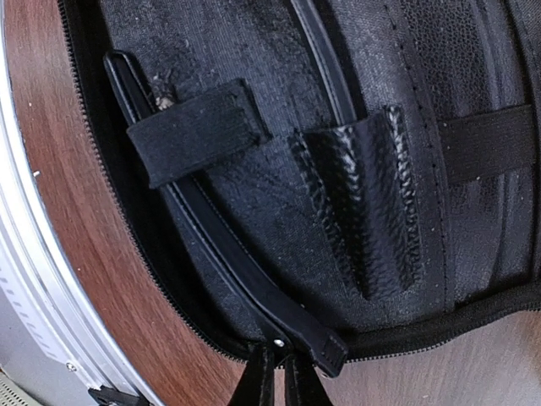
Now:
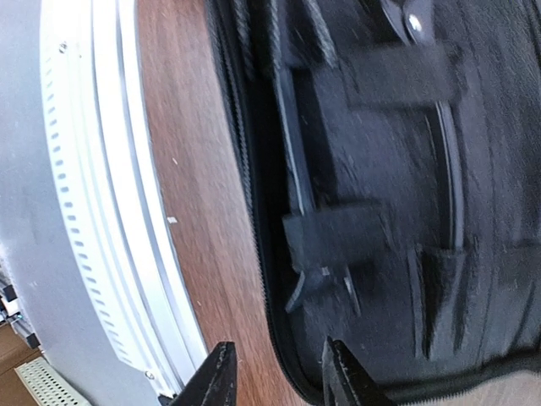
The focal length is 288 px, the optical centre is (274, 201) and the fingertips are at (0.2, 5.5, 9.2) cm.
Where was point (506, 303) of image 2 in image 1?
[470, 214]
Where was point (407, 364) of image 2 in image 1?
[341, 308]
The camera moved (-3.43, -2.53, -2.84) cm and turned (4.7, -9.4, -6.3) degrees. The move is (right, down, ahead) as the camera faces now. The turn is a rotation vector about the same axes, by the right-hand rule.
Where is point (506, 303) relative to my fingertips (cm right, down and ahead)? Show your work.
Same point in image 1: (470, 214)
Lens distortion: too large to triangulate
Depth by eye ≈ 8.6 cm
Right of the camera ≈ 9.6 cm
Down from the camera ≈ 4.2 cm
From the fingertips = (right, down, depth) - fingertips = (9.6, 4.2, 8.6) - (0.2, 5.5, 9.2) = (9.4, -1.3, -0.6) cm
Between the fingers? no
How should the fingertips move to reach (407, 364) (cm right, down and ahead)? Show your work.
Same point in image 1: (341, 308)
Lens distortion: too large to triangulate
Depth by eye ≈ 10.1 cm
Right of the camera ≈ 5.7 cm
Down from the camera ≈ 7.0 cm
From the fingertips = (right, down, depth) - fingertips = (5.7, 7.0, 10.1) - (0.2, 5.5, 9.2) = (5.5, 1.5, 0.9) cm
Between the fingers? no
